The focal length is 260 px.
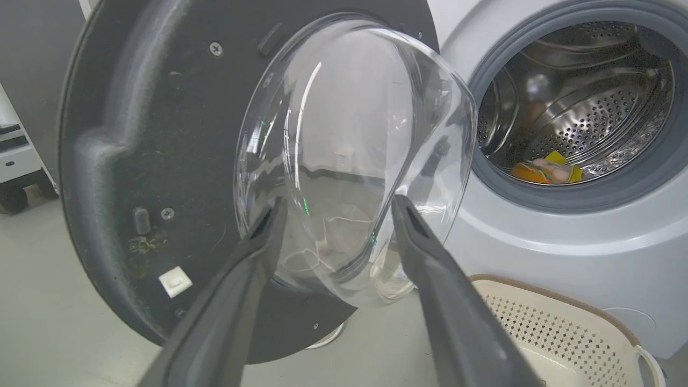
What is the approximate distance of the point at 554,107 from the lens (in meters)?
0.70

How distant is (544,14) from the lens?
13.91 inches

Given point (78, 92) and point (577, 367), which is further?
point (577, 367)

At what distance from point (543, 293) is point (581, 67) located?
1.854 feet

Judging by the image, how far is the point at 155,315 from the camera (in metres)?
0.17

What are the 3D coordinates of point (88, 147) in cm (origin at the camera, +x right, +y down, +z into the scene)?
(-13.3, -2.1, 13.2)

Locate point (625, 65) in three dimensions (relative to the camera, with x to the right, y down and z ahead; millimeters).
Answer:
(654, -283, 560)

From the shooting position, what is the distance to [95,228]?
13.8 cm

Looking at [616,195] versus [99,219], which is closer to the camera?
[99,219]

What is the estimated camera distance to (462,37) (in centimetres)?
41.6

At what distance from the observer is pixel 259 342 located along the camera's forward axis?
0.821 ft

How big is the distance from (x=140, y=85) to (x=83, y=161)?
1.94 inches

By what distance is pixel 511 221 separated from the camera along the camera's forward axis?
515mm

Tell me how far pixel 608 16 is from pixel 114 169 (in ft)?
1.81

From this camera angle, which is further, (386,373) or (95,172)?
(386,373)

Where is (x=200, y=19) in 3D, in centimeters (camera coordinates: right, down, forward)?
(-8.3, -9.9, 14.9)

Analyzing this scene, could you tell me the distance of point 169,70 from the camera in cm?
14.6

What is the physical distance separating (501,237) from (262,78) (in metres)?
0.54

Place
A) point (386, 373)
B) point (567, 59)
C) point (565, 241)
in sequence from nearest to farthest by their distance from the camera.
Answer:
point (565, 241), point (386, 373), point (567, 59)

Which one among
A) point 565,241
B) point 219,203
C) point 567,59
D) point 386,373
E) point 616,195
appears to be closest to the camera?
point 219,203

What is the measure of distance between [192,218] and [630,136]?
850 mm

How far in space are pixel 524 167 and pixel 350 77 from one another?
0.66 m

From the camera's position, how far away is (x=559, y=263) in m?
0.49
